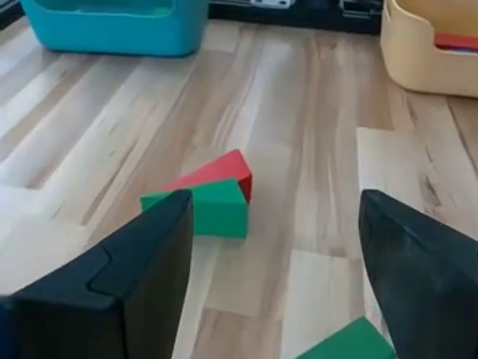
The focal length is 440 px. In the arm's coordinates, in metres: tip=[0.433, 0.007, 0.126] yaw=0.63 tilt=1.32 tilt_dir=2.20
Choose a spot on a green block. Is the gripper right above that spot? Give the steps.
Green block: at (355, 352)
Where the gripper would land: below the image
Offset right in the image ≈ 0.047 m
Offset up in the image ≈ 0.032 m
Image right, in the arm's axes = (cos(yaw), sin(yaw)) = (cos(0.63), sin(0.63)) = (0.808, 0.589)
Image up, in the arm's axes = (-sin(yaw), cos(yaw)) = (-0.589, 0.808)
Move = offset right * image right + offset up * image up = 0.047 * (0.808, 0.589) + 0.032 * (-0.589, 0.808) = (0.019, 0.054) m
Target = tip + move = (0.433, 0.007) + (0.019, 0.054) = (0.452, 0.061) m
Length of the move = sqrt(0.019^2 + 0.054^2) = 0.057 m
Lined up (within 0.02 m)? 0.057 >= 0.02, so no
